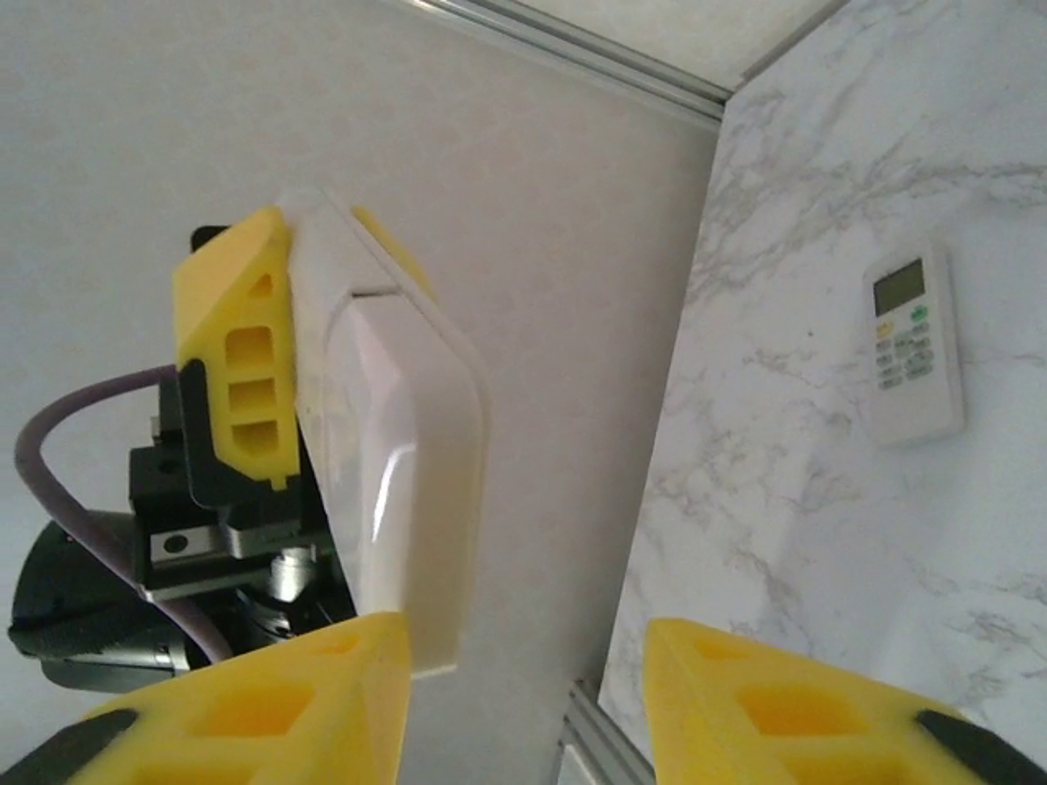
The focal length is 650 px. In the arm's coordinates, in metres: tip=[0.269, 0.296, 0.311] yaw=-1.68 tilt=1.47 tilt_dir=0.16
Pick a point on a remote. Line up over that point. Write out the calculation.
Remote: pixel (916, 357)
Spot straight below the gripper: right of the picture
Offset right in the picture ≈ -0.055 m
Offset up in the picture ≈ 0.263 m
Picture right, in the arm's axes = (cos(yaw), sin(yaw)) = (cos(-1.68), sin(-1.68)) = (-0.109, -0.994)
Picture up, in the arm's axes = (-sin(yaw), cos(yaw)) = (0.994, -0.109)
Move = offset right × picture right + offset up × picture up = -0.055 × (-0.109, -0.994) + 0.263 × (0.994, -0.109) = (0.267, 0.026) m
New position = tip + move = (0.269, 0.296) + (0.267, 0.026) = (0.536, 0.322) m
Length of the move = √(0.267² + 0.026²) = 0.268 m
Lined up to begin with (within 0.02 m)? 0.268 ≥ 0.02, so no
